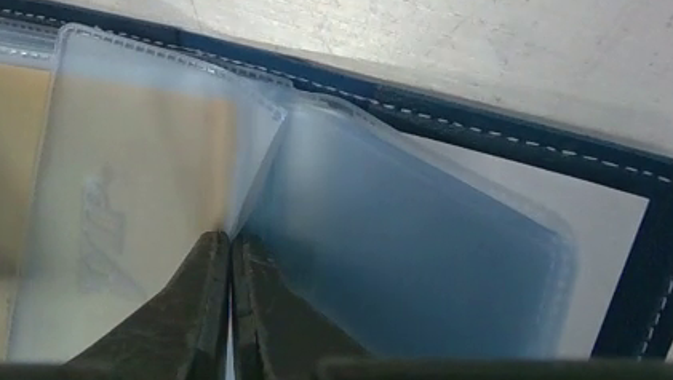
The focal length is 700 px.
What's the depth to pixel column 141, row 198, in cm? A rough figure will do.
15
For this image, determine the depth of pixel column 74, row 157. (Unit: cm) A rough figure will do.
16
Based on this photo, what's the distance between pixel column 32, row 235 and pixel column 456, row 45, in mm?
113
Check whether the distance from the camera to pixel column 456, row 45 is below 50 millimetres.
No
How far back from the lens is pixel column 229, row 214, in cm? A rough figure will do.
15
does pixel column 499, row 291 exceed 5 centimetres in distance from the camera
Yes
